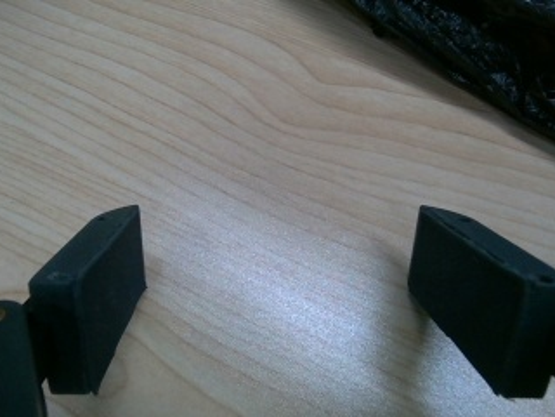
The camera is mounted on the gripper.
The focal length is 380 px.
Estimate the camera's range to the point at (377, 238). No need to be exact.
116 mm.

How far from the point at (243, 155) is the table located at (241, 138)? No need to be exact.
7 mm.

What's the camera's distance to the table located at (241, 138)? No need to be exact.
130 mm.

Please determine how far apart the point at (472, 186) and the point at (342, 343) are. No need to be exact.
68 mm.

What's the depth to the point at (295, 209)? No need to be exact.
118 mm.

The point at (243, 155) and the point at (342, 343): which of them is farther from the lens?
The point at (243, 155).

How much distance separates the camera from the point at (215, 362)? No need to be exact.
95 mm.

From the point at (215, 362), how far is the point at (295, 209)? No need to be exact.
50 mm.

